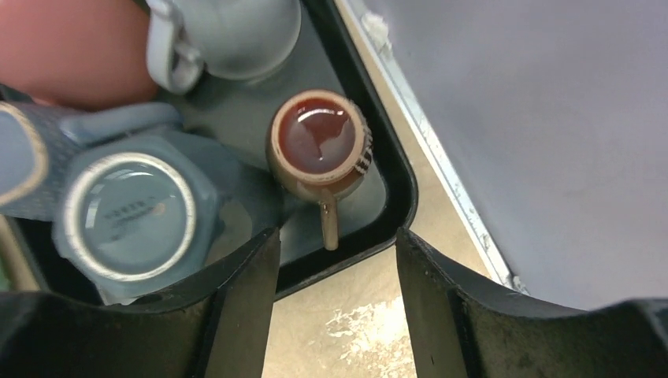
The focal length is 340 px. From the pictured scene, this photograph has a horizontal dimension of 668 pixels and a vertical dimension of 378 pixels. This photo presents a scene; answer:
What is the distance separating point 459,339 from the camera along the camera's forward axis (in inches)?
2.73

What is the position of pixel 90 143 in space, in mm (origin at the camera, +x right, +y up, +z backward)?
(-121, 24, -164)

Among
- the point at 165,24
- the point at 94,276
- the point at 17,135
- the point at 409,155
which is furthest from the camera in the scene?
the point at 409,155

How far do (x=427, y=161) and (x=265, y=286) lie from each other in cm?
16.4

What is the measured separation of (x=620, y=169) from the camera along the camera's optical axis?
0.148 meters

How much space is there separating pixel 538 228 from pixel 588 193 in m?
0.057

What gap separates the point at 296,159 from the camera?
15.5cm

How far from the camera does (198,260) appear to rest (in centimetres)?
12.9

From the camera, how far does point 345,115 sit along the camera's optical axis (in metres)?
0.156

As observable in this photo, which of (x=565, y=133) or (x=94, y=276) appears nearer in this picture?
(x=94, y=276)

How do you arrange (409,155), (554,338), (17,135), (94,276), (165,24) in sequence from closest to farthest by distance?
(554,338) → (94,276) → (17,135) → (165,24) → (409,155)

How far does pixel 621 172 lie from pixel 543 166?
4.5cm

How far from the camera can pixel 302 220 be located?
0.238m

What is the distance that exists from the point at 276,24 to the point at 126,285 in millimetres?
162

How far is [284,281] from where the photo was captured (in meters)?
0.225

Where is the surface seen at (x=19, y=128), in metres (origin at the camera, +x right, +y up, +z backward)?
(-0.139, 0.028, -0.146)

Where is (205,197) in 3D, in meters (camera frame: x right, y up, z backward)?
(-0.051, -0.001, -0.129)

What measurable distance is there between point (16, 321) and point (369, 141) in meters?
0.150

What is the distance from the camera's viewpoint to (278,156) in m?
0.153

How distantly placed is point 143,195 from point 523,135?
0.195 metres

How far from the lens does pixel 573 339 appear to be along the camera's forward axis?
0.039 m

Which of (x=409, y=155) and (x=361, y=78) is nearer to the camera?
(x=361, y=78)

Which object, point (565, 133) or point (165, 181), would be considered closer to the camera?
point (165, 181)
